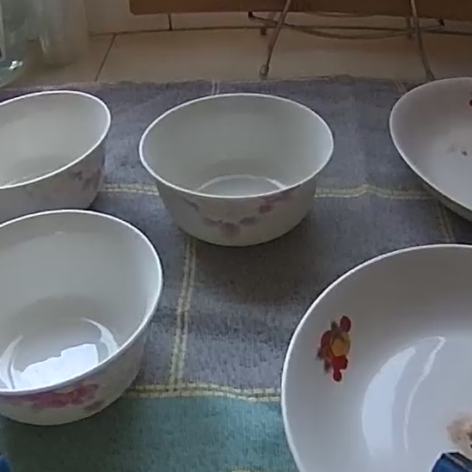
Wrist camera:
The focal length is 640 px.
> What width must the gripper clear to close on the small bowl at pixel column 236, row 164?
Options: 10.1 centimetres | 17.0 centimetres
10.1 centimetres
